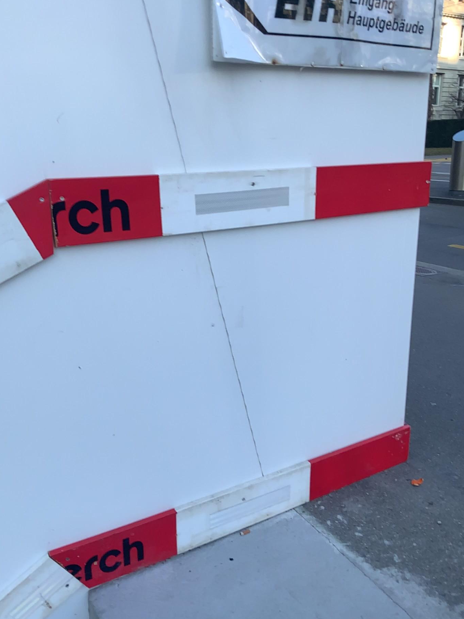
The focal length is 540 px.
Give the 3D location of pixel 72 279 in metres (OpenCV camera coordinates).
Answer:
(-0.37, -0.07, 1.27)

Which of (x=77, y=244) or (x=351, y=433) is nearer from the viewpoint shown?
(x=77, y=244)

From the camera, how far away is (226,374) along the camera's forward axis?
157cm

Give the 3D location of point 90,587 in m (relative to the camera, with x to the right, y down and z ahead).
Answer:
(-0.40, 0.78, 1.53)

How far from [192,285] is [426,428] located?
148 centimetres

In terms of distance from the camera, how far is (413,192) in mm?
1801

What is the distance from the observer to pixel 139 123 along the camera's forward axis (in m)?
1.26

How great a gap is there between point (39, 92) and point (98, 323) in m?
0.53

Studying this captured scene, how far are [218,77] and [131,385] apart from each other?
806 mm

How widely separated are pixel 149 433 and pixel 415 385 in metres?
1.77

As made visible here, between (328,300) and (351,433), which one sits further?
(351,433)

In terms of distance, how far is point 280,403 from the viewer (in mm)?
1700

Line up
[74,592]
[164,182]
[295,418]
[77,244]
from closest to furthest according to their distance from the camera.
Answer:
[77,244], [164,182], [74,592], [295,418]

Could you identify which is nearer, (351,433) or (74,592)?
(74,592)

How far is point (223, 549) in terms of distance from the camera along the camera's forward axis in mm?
1655

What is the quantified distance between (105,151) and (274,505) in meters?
1.18

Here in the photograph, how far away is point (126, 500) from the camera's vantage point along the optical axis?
1.50 metres

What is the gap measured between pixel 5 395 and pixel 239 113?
2.95ft

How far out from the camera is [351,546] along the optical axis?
1.67 m

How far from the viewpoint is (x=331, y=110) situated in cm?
155

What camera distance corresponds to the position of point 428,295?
4.51 meters

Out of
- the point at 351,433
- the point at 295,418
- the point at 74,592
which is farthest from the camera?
the point at 351,433

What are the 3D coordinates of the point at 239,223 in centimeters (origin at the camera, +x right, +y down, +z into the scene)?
(2, -23, 145)
